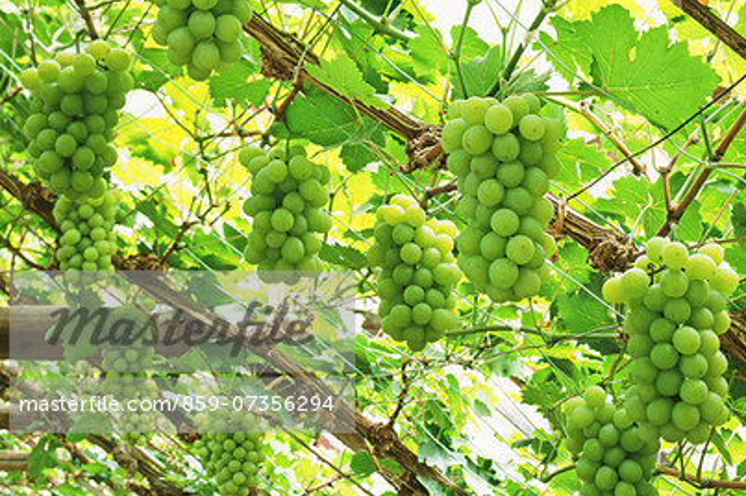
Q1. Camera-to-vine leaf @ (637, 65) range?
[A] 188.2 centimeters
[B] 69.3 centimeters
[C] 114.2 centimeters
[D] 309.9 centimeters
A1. [C]

